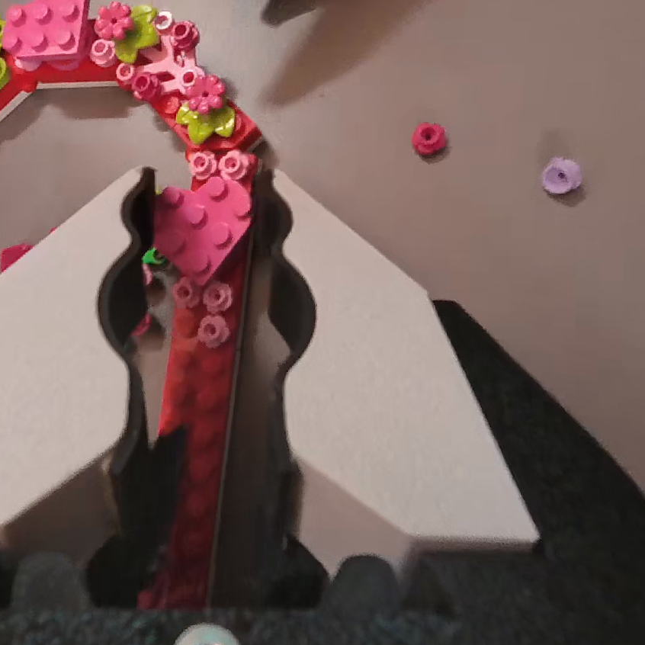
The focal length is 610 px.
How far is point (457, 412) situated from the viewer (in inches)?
3.30

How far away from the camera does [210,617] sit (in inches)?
2.20

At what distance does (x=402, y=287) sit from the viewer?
102 mm

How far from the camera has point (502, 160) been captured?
149 millimetres

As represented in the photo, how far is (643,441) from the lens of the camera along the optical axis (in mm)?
143

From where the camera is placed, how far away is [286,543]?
0.148 m

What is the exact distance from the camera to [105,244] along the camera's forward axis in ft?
0.328

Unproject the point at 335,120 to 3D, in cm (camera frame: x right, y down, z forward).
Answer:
(0.2, -5.2, 15.4)

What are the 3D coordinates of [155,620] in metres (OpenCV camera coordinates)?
(-0.015, 0.025, 0.055)

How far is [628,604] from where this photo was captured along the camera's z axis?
0.225ft

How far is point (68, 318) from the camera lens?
0.085 m

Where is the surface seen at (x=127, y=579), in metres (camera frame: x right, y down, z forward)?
(-0.045, 0.056, 0.139)
